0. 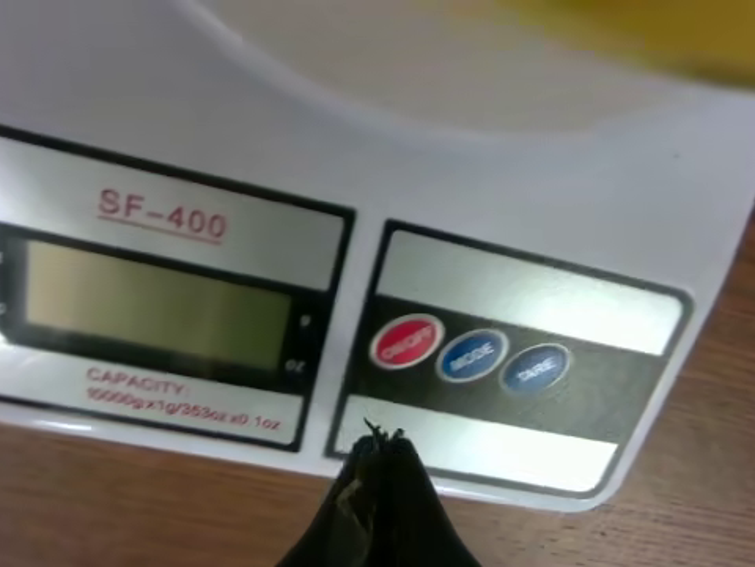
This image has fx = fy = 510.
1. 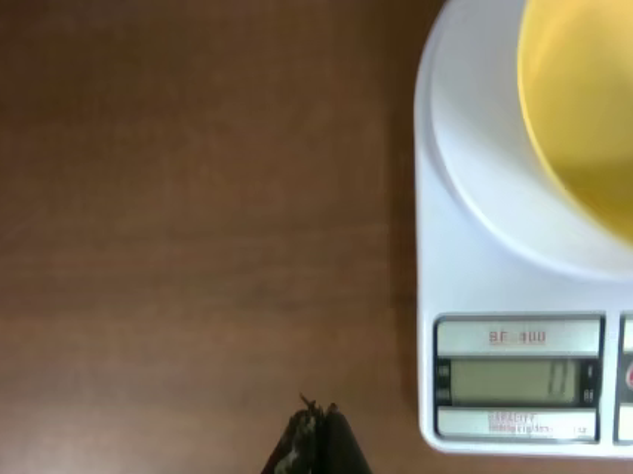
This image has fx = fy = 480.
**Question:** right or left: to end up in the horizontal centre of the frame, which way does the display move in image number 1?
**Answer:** left

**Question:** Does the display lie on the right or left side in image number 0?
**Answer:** left

